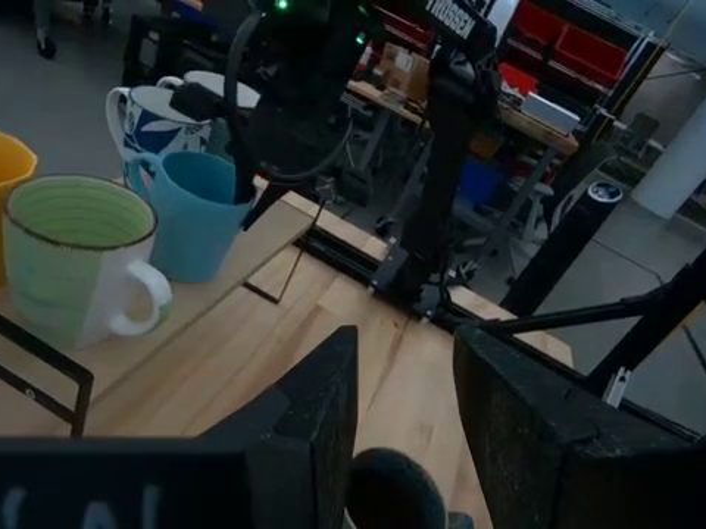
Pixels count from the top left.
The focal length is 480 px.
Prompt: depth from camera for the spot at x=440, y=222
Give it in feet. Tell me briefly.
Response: Depth: 2.4 ft.

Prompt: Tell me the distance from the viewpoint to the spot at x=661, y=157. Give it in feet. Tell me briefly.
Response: Maybe 16.2 ft.

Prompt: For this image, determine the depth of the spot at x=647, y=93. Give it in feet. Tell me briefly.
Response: Somewhere near 15.5 ft.

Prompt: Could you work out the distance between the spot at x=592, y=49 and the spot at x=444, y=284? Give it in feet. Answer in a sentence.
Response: I get 11.7 ft.

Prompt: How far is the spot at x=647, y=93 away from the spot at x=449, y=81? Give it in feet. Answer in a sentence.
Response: They're about 17.3 ft apart.

